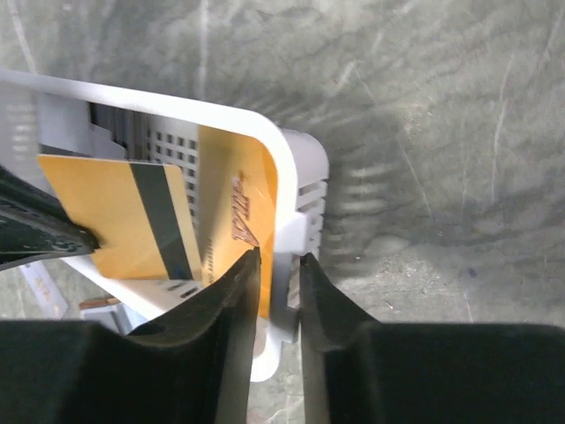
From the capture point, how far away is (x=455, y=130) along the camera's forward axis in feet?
0.450

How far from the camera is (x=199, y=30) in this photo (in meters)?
0.193

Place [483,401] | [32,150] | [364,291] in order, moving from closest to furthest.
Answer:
[483,401] < [364,291] < [32,150]

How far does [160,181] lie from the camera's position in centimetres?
15.0

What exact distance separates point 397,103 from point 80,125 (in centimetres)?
17.9

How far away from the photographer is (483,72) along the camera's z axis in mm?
128

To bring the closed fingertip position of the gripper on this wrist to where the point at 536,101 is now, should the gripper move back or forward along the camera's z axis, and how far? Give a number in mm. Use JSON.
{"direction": "back", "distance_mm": 29}

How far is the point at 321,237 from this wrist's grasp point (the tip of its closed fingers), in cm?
3.8

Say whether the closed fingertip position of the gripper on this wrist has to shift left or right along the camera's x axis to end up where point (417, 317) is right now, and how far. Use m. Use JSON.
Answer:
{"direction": "right", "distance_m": 0.060}

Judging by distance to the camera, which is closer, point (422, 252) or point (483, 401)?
point (483, 401)

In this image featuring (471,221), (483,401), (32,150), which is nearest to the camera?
(483,401)

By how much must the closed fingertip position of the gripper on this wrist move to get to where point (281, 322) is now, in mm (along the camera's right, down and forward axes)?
(1, 25, 1)

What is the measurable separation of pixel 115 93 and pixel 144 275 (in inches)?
3.58

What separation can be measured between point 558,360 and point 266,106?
167mm

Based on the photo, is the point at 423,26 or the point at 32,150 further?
the point at 32,150

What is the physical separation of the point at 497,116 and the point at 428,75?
0.092 ft

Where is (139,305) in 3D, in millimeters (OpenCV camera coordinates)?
(-73, 48, 198)

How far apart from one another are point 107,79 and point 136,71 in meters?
0.031

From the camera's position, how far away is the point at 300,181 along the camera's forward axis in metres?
0.133

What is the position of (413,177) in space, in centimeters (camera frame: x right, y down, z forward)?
(5.2, -1.4, 15.0)

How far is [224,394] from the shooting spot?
71mm

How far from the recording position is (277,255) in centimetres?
13.9

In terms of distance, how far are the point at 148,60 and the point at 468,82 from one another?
172 mm

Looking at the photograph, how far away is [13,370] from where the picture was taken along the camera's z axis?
31 millimetres

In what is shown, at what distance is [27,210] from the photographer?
0.540ft

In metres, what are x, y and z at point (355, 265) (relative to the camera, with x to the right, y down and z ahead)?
(0.034, 0.025, 0.176)

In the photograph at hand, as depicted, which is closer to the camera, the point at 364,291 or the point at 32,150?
the point at 364,291
